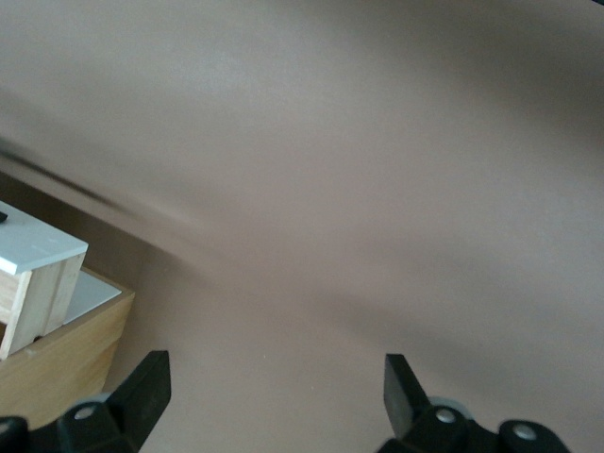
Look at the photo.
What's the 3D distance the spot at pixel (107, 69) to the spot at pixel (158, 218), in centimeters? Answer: about 18.6 centimeters
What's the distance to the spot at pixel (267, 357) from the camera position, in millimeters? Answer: about 473 millimeters
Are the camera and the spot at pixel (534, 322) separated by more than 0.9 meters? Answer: nope
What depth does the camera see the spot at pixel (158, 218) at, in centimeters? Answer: about 45.7 centimeters
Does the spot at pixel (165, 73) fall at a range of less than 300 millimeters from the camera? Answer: nope
